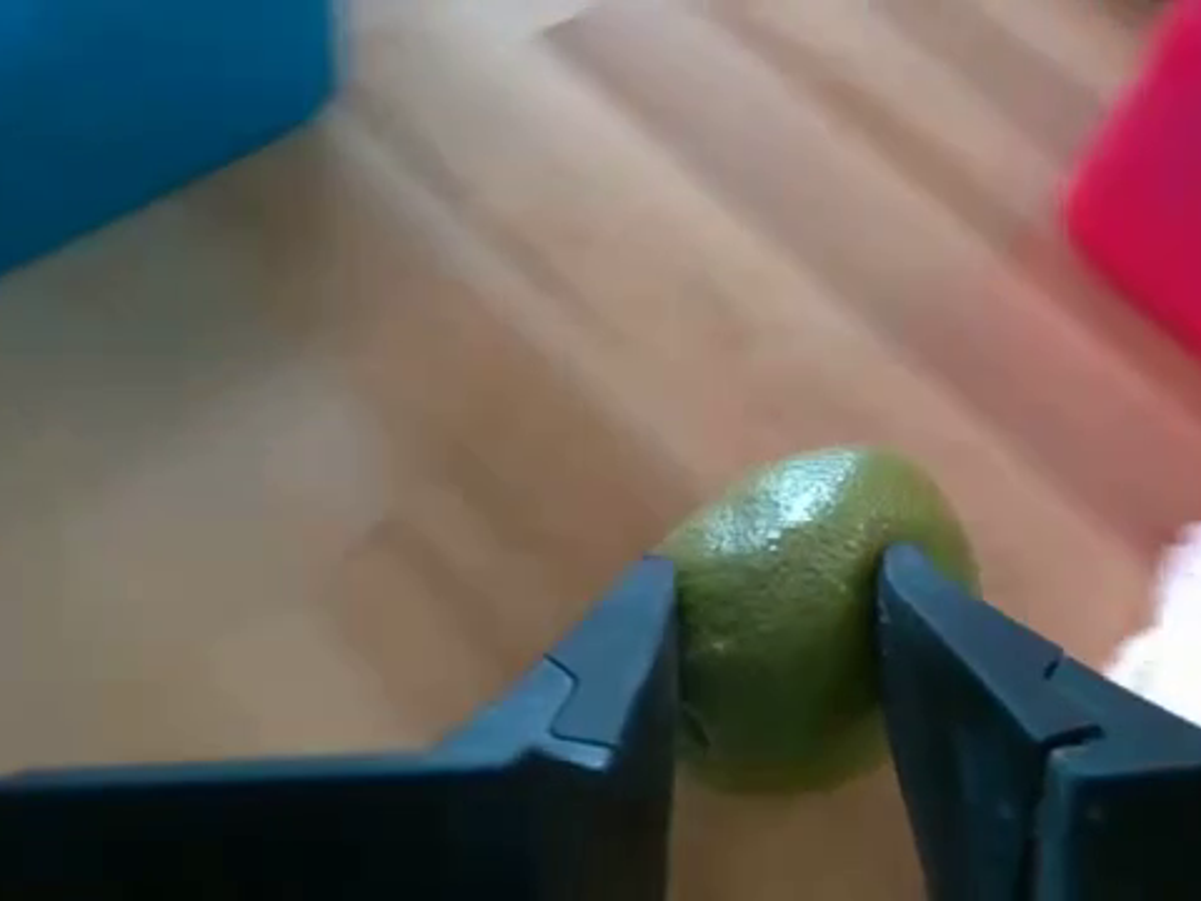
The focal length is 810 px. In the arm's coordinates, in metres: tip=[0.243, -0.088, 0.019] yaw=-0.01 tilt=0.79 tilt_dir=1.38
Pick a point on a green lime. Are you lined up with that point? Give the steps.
Green lime: pixel (784, 614)
Going straight down, the gripper lands at: (797, 588)
Offset right in the picture ≈ -0.004 m
Offset up in the picture ≈ -0.005 m
Picture right, in the arm's axes = (cos(yaw), sin(yaw)) = (cos(-0.01), sin(-0.01)) = (1.000, -0.010)
Picture up, in the arm's axes = (-sin(yaw), cos(yaw)) = (0.010, 1.000)
Move = offset right · picture right + offset up · picture up = -0.004 · (1.000, -0.010) + (-0.005) · (0.010, 1.000) = (-0.004, -0.005) m
New position = tip + move = (0.243, -0.088) + (-0.004, -0.005) = (0.239, -0.093) m
Length of the move = √((-0.004)² + (-0.005)²) = 0.006 m
Lined up (within 0.02 m)? 0.006 < 0.02, so yes
